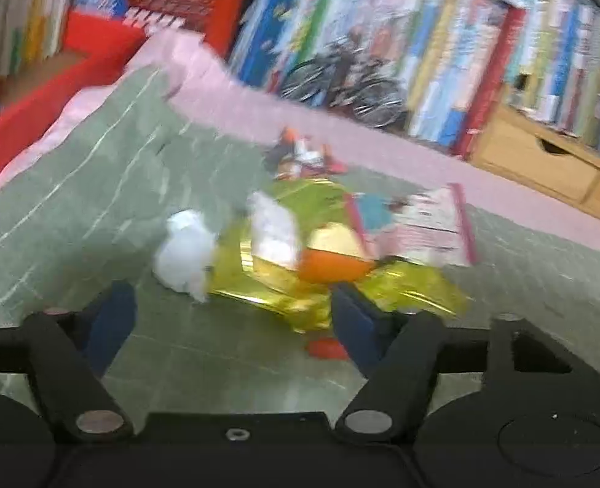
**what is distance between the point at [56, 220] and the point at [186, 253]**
approx. 0.070 m

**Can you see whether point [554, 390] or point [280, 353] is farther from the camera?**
point [280, 353]

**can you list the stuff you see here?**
there's a black gripper, a green cloth, a pink cloth, shiny yellow-green packaging, a white object, a small bicycle model, books and a wooden drawer.

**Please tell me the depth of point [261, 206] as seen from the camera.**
approx. 0.251 m

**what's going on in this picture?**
a black gripper is held over a green cloth with shiny wrappers and small objects on it, with rows of books behind.

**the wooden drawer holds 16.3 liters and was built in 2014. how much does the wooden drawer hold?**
the wooden drawer holds 16.3 liters.

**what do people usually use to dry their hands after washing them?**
a towel

